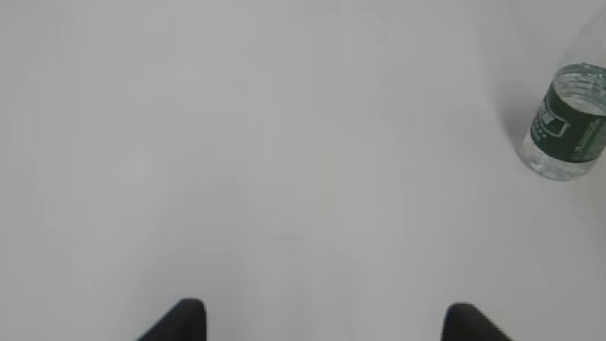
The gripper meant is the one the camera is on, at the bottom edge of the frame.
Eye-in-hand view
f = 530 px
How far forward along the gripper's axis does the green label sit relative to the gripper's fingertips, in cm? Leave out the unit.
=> 28.0
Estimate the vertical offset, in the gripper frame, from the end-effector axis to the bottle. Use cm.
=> up 1.9
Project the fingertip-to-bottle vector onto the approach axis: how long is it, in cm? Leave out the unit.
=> 26.2
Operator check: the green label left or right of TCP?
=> right
